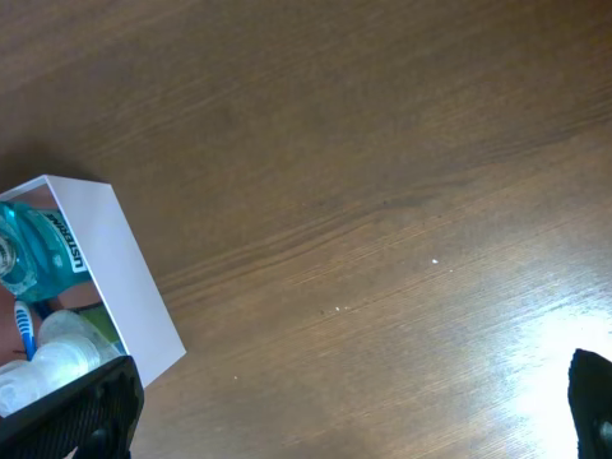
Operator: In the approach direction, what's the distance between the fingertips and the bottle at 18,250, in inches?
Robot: 7.1 in ahead.
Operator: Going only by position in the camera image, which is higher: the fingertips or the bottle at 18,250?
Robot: The bottle at 18,250 is higher in the camera image.
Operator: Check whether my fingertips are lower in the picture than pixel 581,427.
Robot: No.
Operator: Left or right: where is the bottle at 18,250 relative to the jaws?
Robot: Left, that's it.
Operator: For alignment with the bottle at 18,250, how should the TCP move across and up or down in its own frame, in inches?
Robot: Go 8.8 in left and 2.4 in down.
